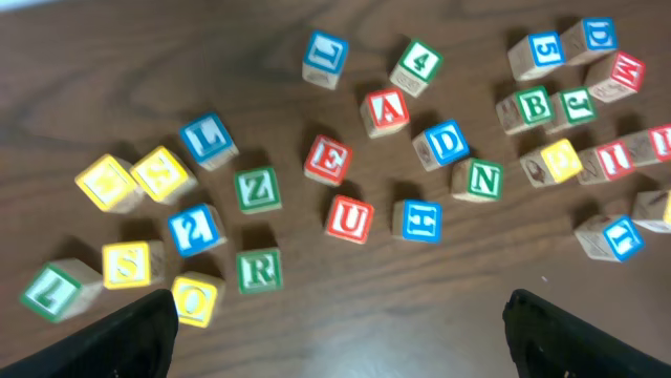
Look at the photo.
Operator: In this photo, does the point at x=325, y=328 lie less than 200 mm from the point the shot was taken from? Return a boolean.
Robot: false
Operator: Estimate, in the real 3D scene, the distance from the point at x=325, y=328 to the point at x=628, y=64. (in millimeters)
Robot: 358
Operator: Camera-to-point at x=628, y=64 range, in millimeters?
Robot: 307
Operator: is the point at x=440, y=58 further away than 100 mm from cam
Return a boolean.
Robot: true
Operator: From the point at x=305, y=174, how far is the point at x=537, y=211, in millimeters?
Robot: 216
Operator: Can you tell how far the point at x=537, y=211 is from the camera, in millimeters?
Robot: 314
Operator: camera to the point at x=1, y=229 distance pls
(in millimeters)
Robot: 257
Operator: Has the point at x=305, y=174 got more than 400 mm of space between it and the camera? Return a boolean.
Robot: false
